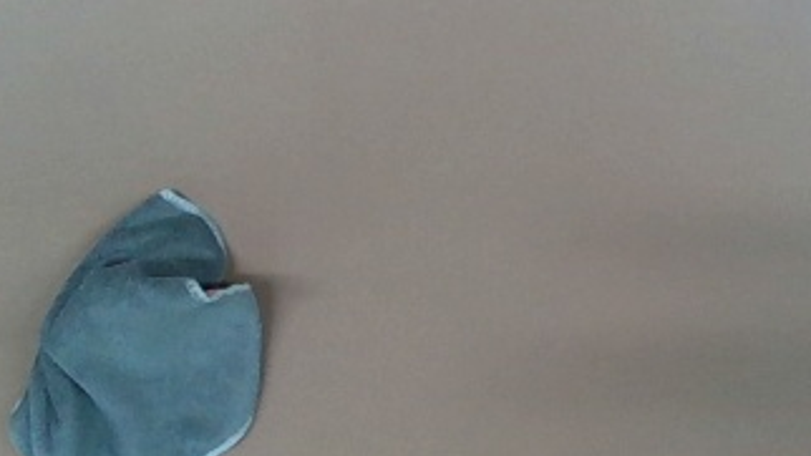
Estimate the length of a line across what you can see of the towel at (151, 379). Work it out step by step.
True span ≈ 14.0 cm
Edges: (63, 291), (223, 451)
Apparent span = √((223 − 63)² + (451 − 291)²) = 226 px
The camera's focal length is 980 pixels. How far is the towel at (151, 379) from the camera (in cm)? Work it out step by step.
Distance from the camera = focal length × true span ÷ apparent span = 980 × 14.0 ÷ 226 = 60.7 cm
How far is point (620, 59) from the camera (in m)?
0.57
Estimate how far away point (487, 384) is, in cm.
60.7
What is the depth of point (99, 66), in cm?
55.8
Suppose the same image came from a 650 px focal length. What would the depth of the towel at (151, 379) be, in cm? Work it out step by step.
Distance from the camera = focal length × true span ÷ apparent span = 650 × 14.0 ÷ 226 = 40.3 cm
